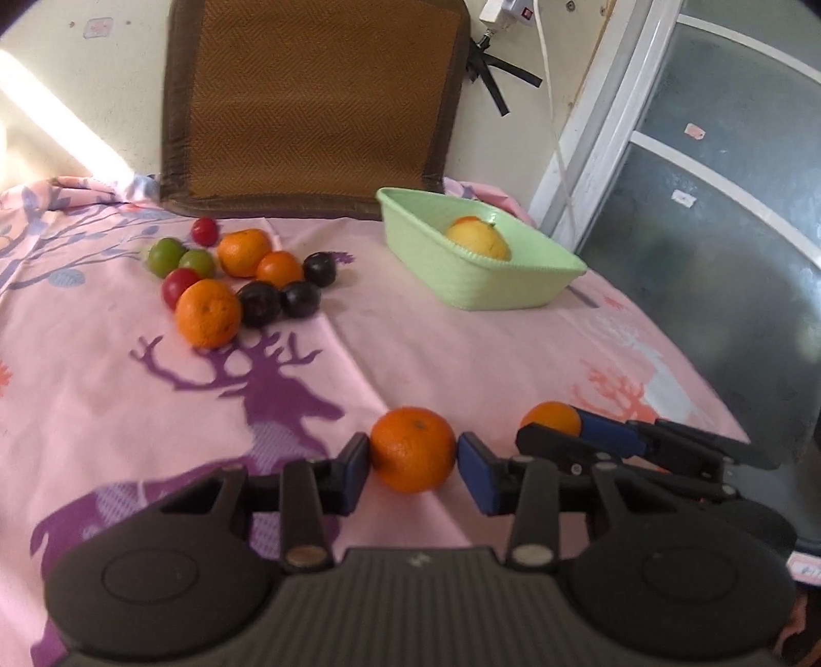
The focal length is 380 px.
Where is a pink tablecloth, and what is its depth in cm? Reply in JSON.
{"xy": [462, 360], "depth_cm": 25.4}
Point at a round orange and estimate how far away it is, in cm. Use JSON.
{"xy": [412, 449], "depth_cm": 14.0}
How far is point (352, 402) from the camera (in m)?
0.191
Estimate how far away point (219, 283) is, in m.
0.184
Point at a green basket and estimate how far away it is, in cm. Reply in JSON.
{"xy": [492, 285], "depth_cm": 28.8}
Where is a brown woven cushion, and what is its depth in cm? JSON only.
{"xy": [314, 101], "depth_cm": 37.2}
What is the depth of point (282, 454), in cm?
15.5
